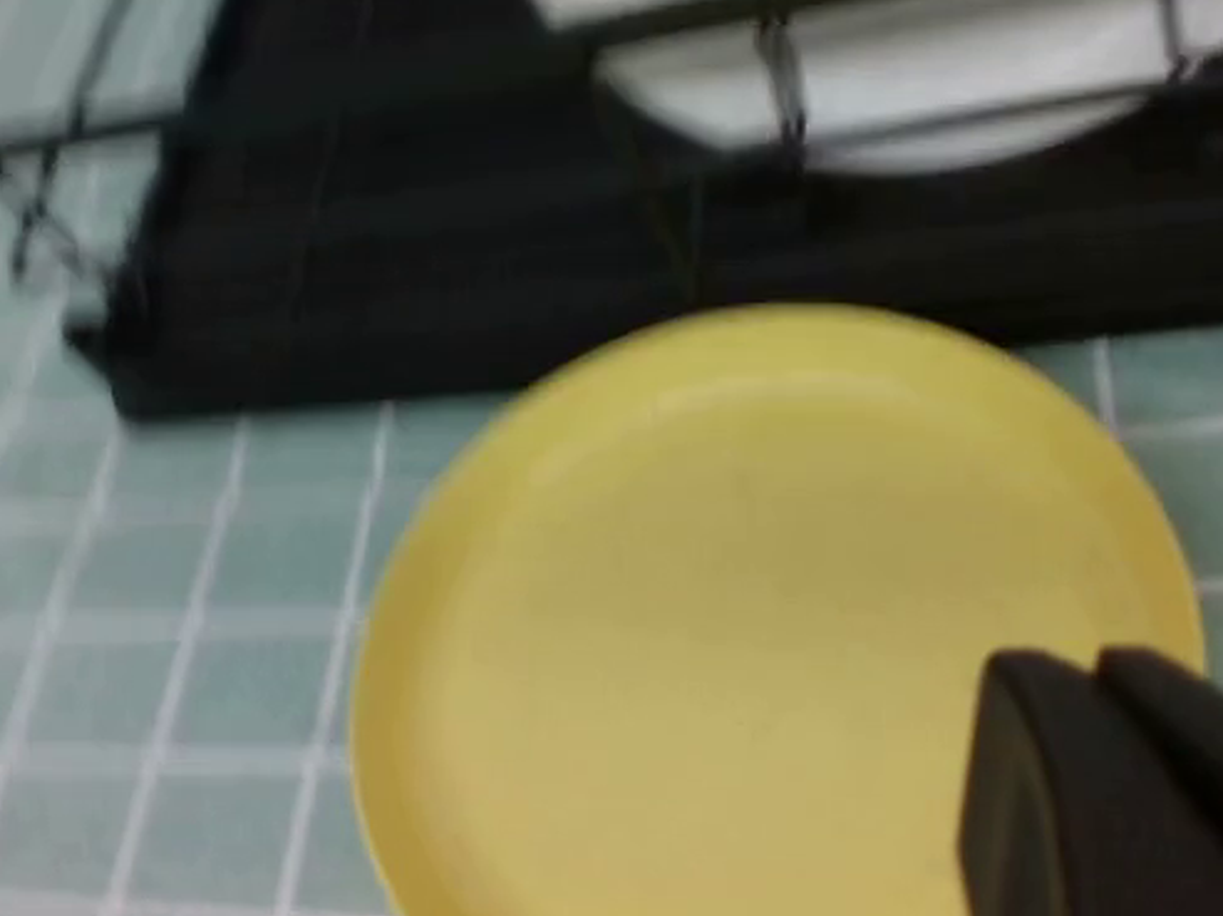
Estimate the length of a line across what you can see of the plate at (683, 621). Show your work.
Actual size ≈ 19.5 cm
Edges: (373, 613), (1196, 613)
Size in the image = 1196 − 373 = 823 px
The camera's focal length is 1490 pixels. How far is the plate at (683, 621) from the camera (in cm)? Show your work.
Depth = focal length × actual size ÷ size in the image = 1490 × 19.5 ÷ 823 = 35.3 cm
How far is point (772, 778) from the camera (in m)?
0.35
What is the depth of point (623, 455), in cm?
41.0
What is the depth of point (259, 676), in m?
0.42
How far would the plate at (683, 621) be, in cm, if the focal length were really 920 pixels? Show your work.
Depth = focal length × actual size ÷ size in the image = 920 × 19.5 ÷ 823 = 21.8 cm
